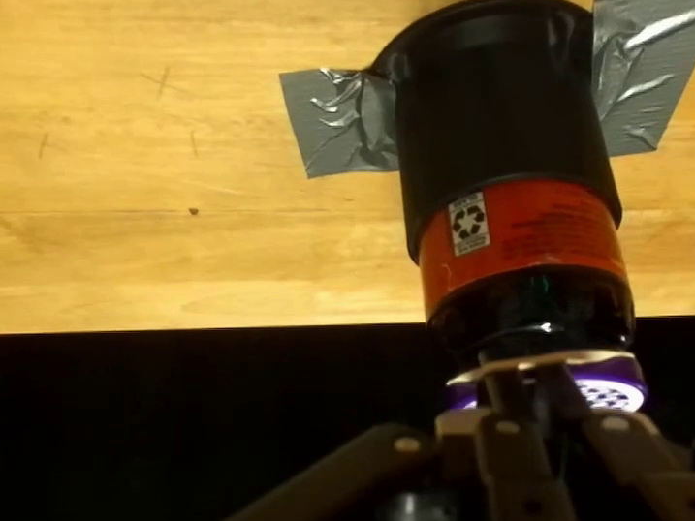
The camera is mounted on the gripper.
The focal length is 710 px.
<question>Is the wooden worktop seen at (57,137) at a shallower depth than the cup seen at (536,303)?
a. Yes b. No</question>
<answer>b</answer>
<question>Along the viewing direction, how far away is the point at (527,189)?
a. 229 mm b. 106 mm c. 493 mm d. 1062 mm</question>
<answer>a</answer>
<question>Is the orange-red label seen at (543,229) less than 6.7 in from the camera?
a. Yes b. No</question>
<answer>b</answer>
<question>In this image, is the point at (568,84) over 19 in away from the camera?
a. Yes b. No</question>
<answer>b</answer>
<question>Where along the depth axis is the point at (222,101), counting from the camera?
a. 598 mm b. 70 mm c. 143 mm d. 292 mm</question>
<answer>d</answer>
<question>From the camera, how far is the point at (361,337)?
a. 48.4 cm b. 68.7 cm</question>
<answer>b</answer>
